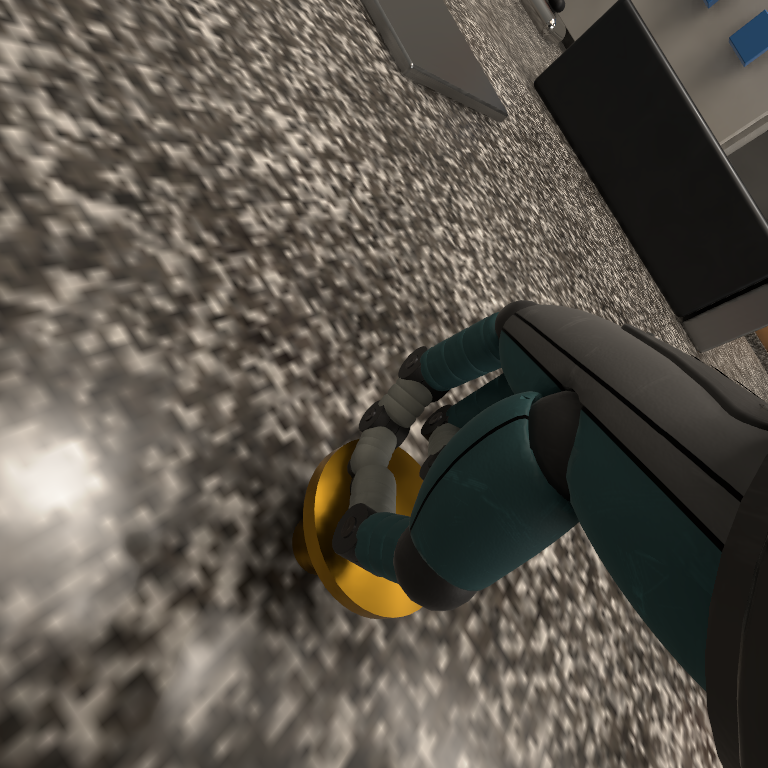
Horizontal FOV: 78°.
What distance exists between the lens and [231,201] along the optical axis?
220mm

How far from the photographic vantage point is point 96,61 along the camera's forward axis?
201 mm

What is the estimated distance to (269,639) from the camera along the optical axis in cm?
15.0

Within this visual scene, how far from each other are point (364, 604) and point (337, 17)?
0.454 metres

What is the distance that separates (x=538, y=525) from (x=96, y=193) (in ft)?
0.623

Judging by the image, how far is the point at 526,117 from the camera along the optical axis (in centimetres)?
72.4

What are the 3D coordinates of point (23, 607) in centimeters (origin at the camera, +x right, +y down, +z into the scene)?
(-8.8, 5.5, 11.5)

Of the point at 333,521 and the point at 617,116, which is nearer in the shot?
the point at 333,521

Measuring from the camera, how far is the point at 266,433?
181 millimetres

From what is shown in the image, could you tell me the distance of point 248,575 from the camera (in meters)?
0.154

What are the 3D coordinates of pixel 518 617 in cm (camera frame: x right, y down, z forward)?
(6.7, 11.7, 23.5)

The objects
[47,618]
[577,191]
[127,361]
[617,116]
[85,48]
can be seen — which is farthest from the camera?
[617,116]

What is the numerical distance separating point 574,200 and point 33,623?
0.778m

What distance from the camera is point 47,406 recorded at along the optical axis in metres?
0.136

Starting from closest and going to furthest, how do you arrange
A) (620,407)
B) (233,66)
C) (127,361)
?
1. (620,407)
2. (127,361)
3. (233,66)

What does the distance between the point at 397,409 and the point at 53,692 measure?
111mm

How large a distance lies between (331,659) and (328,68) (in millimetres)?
374

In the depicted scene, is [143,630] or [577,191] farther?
[577,191]

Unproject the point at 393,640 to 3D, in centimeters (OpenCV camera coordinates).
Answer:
(0.4, 9.9, 18.1)

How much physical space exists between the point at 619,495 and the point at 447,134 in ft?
1.549

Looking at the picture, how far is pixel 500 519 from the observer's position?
0.256 feet

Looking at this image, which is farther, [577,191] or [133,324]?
[577,191]

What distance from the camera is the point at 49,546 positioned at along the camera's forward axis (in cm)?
12.3
